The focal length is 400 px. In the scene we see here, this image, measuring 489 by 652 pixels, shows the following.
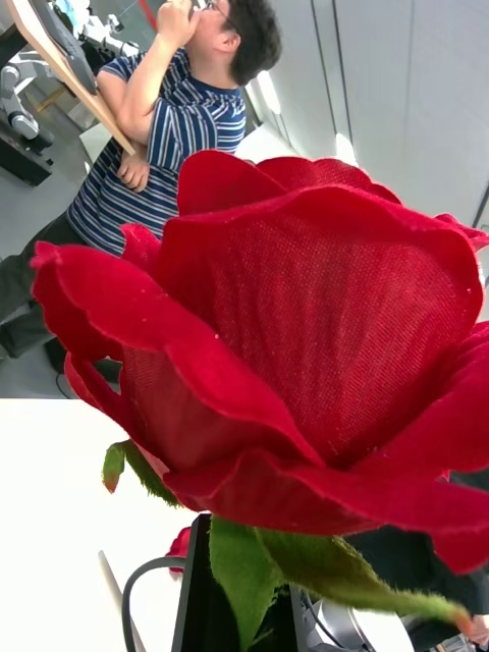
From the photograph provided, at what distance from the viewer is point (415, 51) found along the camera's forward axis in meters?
2.884

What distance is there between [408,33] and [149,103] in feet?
8.749

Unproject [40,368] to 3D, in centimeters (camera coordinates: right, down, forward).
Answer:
(-106.3, 22.0, 209.1)

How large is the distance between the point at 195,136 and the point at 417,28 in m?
2.596

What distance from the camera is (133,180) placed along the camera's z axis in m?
1.237

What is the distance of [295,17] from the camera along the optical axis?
3927 millimetres

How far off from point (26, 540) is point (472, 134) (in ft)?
11.420

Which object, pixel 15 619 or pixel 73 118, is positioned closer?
pixel 15 619

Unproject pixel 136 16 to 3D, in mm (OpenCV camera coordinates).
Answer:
(-1091, -3182, 4051)

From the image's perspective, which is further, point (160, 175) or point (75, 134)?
point (75, 134)

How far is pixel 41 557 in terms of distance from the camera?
481 millimetres

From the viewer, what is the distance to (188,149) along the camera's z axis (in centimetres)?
117.9

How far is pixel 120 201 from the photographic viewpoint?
1.282 meters

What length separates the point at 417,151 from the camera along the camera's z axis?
3490mm

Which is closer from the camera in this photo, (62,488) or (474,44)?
(62,488)

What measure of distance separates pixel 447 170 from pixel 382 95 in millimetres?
892

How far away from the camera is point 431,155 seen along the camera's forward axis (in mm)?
3368
